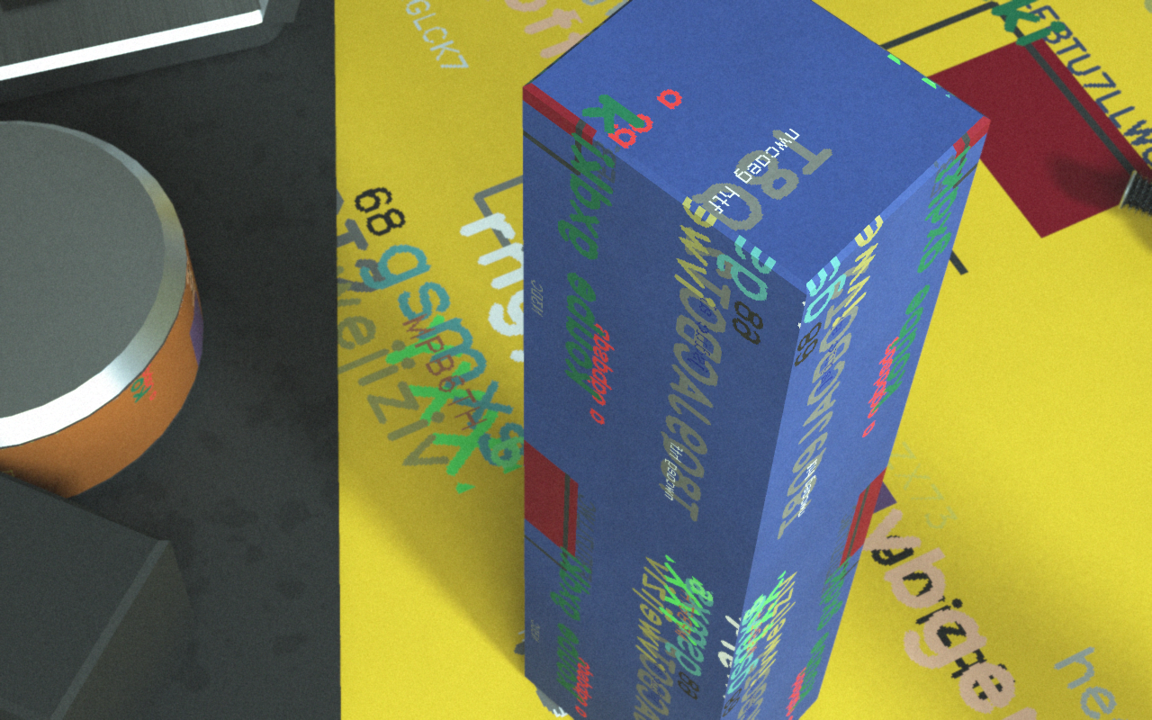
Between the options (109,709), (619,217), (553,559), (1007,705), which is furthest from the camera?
(1007,705)

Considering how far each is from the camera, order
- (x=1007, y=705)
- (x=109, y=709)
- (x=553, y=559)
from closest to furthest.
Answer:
(x=553, y=559)
(x=109, y=709)
(x=1007, y=705)

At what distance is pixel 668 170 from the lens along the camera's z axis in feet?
0.84

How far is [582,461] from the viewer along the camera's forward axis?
0.33 m

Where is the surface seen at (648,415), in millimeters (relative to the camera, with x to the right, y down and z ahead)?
(11, 8, 299)

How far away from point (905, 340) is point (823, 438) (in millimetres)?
19

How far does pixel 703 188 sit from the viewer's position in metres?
0.25

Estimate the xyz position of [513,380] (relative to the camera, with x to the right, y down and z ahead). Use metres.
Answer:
(-0.014, 0.005, 0.460)

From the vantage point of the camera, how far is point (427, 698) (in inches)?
16.47

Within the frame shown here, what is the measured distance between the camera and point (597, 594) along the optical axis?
0.36 meters

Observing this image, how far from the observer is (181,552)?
43.3cm

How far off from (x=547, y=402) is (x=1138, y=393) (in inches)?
7.53

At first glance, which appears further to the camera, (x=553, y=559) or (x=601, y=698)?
(x=601, y=698)

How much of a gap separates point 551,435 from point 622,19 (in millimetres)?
84

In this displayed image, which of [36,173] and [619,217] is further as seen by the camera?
[36,173]

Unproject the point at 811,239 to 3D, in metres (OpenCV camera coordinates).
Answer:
(0.029, -0.015, 0.250)

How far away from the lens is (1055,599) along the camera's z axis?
43.3 centimetres

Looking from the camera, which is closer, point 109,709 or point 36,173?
point 109,709

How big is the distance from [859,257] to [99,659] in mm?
186

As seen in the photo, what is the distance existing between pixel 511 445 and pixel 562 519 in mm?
102

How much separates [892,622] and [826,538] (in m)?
0.10

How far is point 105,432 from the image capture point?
1.390 ft

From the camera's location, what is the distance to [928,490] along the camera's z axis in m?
0.45
